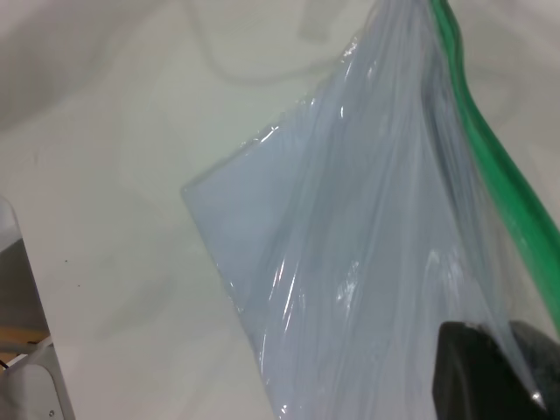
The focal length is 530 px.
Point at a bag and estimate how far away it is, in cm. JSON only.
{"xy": [350, 262], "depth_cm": 33.8}
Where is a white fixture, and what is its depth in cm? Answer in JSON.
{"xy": [26, 385], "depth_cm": 72.5}
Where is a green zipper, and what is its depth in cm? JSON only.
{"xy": [499, 184], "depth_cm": 31.3}
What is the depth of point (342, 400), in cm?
31.8
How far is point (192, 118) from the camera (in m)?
0.422
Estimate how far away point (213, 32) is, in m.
0.437
